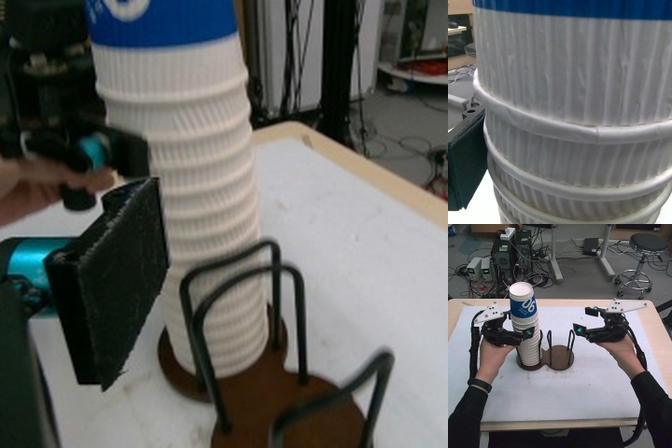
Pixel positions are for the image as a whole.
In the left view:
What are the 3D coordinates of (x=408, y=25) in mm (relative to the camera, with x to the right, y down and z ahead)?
(1297, -1409, 2693)

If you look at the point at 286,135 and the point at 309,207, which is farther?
the point at 286,135

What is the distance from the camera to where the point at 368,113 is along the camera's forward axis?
2396 millimetres

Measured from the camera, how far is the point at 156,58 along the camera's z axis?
0.600ft

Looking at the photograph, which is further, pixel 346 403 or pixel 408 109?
pixel 408 109

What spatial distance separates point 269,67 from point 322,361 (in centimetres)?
178.8

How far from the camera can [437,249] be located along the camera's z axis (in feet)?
1.34

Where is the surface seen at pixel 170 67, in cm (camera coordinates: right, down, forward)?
(-2.3, -6.9, 18.5)

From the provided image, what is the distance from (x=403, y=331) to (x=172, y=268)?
8.35 inches

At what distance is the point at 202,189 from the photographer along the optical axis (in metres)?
0.22

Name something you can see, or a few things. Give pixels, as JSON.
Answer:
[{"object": "holder", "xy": [284, 411]}]

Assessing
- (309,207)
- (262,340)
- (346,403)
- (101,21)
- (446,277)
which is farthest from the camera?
(309,207)

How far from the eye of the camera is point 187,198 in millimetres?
222

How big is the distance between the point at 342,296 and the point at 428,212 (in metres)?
0.20

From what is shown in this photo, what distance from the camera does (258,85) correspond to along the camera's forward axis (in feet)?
6.74

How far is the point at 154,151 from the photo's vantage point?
0.683 feet

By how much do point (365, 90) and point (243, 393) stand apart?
232.6 cm

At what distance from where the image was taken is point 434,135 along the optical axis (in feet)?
6.81
